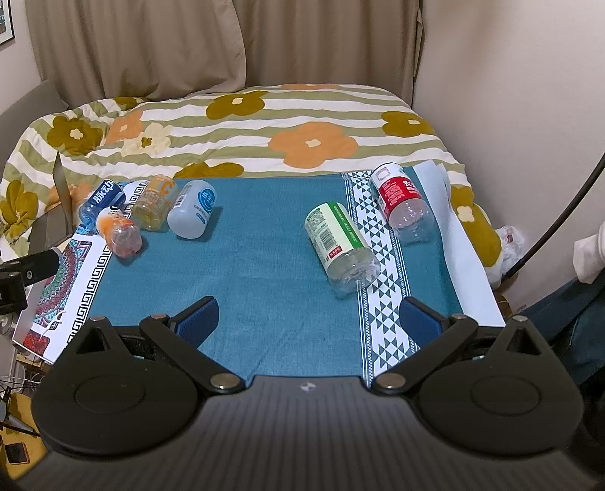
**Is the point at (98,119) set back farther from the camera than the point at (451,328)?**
Yes.

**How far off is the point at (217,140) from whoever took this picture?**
Somewhere near 93.5 centimetres.

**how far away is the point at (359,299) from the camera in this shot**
The point at (359,299) sits about 33.9 centimetres away.

